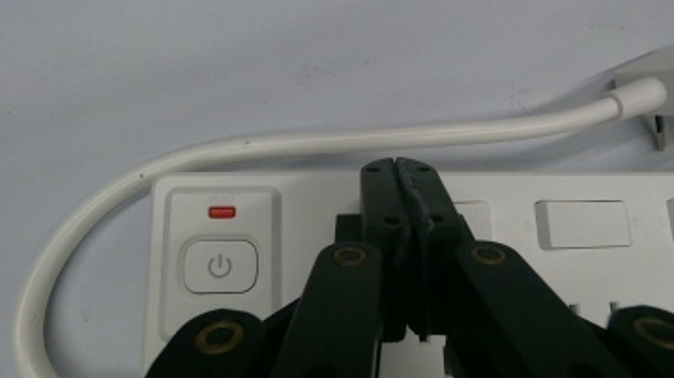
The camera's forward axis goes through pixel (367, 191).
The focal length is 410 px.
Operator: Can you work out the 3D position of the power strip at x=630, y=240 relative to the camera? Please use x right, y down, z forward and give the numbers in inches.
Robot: (3.0, 0.6, 4.7)
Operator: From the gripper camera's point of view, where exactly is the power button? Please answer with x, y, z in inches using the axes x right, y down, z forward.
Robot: (-1.4, 0.7, 4.0)
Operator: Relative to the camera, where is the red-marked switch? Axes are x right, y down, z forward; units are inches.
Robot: (-1.5, 0.2, 4.1)
